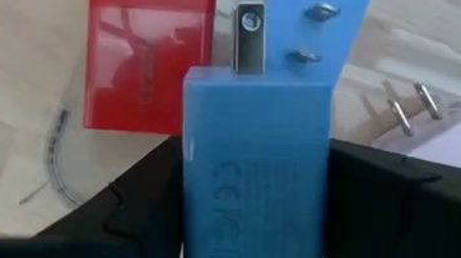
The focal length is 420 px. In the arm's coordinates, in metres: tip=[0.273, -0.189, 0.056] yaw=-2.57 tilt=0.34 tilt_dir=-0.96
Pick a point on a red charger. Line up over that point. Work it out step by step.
Red charger: pixel (150, 24)
Where the gripper would land: (247, 152)
Error right in the picture ≈ -0.031 m
Error up in the picture ≈ 0.038 m
Picture right, in the arm's axes = (cos(yaw), sin(yaw)) = (cos(-2.57), sin(-2.57)) = (-0.841, -0.541)
Picture up, in the arm's axes = (-sin(yaw), cos(yaw)) = (0.541, -0.841)
Move = error right × picture right + error up × picture up = -0.031 × (-0.841, -0.541) + 0.038 × (0.541, -0.841) = (0.047, -0.015) m
Target = tip + move = (0.273, -0.189) + (0.047, -0.015) = (0.320, -0.204) m
Length of the move = √(0.047² + (-0.015)²) = 0.049 m
Lined up already (within 0.02 m)? 0.049 ≥ 0.02, so no
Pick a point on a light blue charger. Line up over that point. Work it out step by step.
Light blue charger: pixel (255, 116)
Where the gripper would land: (247, 152)
Error right in the picture ≈ -0.001 m
Error up in the picture ≈ 0.013 m
Picture right, in the arm's axes = (cos(yaw), sin(yaw)) = (cos(-2.57), sin(-2.57)) = (-0.841, -0.541)
Picture up, in the arm's axes = (-sin(yaw), cos(yaw)) = (0.541, -0.841)
Move = error right × picture right + error up × picture up = -0.001 × (-0.841, -0.541) + 0.013 × (0.541, -0.841) = (0.008, -0.010) m
Target = tip + move = (0.273, -0.189) + (0.008, -0.010) = (0.281, -0.199) m
Length of the move = √(0.008² + (-0.010)²) = 0.013 m
Lined up already (within 0.02 m)? 0.013 < 0.02, so yes
